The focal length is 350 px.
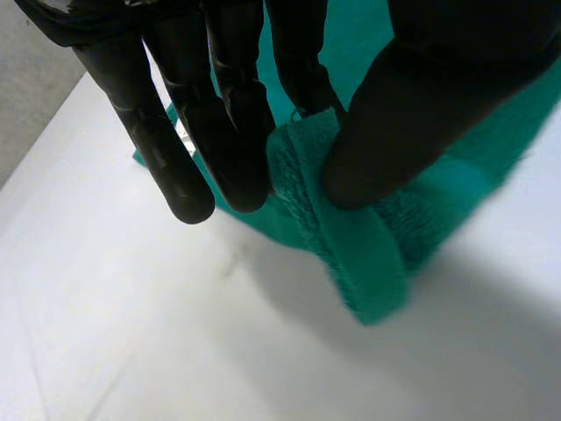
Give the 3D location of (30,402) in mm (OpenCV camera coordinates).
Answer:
(-206, 155, 281)

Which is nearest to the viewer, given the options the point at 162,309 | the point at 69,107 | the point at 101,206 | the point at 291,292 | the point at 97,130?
the point at 291,292

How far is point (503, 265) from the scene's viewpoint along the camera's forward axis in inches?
6.20

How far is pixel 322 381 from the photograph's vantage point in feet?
0.544

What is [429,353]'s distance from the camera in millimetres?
154

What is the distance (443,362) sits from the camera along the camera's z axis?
0.150 m

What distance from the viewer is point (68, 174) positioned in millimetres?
444

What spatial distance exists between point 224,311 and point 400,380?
4.16 inches

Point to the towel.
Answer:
(368, 254)

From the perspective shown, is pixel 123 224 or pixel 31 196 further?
pixel 31 196

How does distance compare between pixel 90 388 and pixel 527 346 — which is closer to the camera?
pixel 527 346

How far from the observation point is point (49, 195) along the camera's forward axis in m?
0.451

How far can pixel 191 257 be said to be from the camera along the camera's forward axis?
0.246 m

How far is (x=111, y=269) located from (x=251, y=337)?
0.541 feet

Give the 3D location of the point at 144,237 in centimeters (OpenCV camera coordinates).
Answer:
(-11.5, 2.0, 28.9)

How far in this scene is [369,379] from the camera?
0.160 m

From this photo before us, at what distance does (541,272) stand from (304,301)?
0.112 metres

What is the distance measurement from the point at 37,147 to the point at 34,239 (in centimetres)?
24.9
